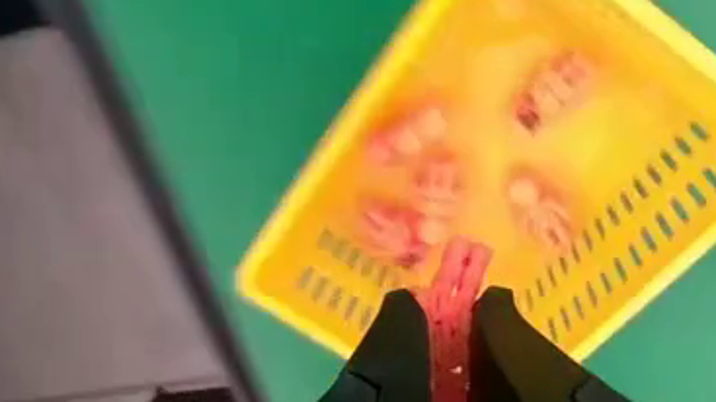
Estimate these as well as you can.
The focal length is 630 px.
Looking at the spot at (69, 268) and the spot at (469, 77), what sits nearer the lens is the spot at (469, 77).
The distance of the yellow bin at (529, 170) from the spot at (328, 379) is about 13.8 cm.
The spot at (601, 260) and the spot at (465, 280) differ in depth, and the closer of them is the spot at (465, 280).
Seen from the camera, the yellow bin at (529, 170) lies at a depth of 23.7 cm.
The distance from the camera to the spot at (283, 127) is 25.1 cm.
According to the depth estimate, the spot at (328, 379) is 29.8 cm from the camera.
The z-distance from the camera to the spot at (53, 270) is 127.7 cm.
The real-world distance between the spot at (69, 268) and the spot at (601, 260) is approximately 123.8 cm.
